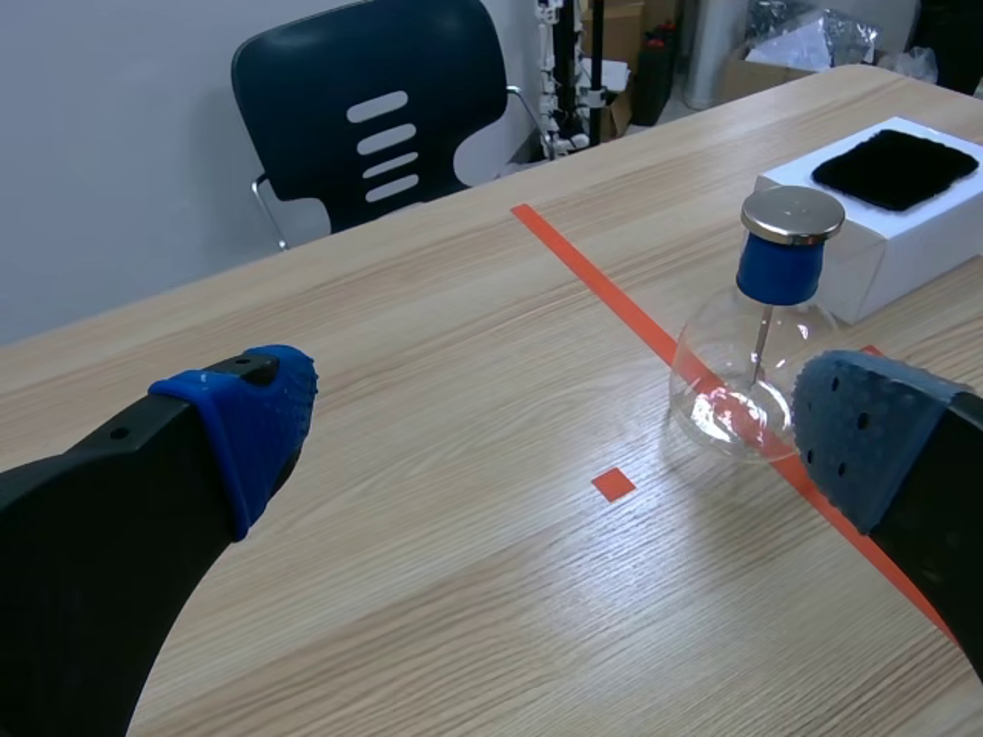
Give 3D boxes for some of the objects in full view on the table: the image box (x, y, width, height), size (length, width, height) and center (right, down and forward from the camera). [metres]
- glass jar: [670, 187, 175, 275], [0.074, 0.066, 0.154], [0.145, -0.011, 0.334] m

